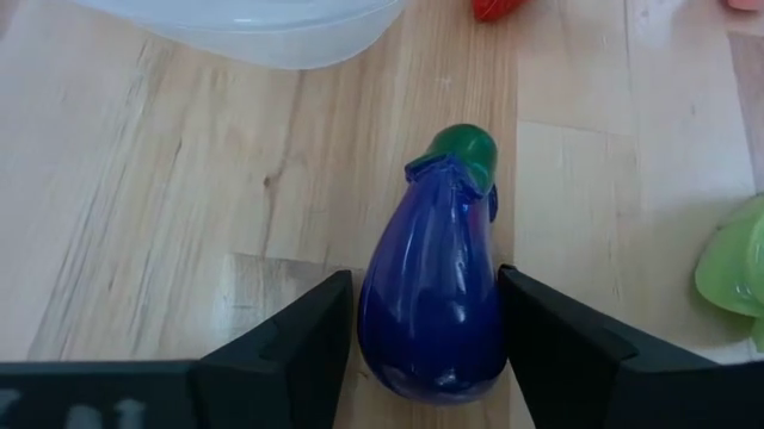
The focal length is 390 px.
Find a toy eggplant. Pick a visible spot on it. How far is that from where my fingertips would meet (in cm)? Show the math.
Where the fingertips would meet: at (421, 286), depth ≈ 11.0 cm
Toy eggplant: at (432, 297), depth ≈ 8.5 cm
Ahead = object depth - fingertip depth = 8.5 - 11.0 = -2.5 cm
Right of the fingertips ≈ 0.0 cm
Down from the fingertips ≈ -0.2 cm
Distance = √(ahead² + right² + down²) = √((-2.5)² + 0.0² + (-0.2)²) = 2.5 cm
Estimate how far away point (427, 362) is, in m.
0.084
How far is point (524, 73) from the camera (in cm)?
14.2
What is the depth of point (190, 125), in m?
0.125
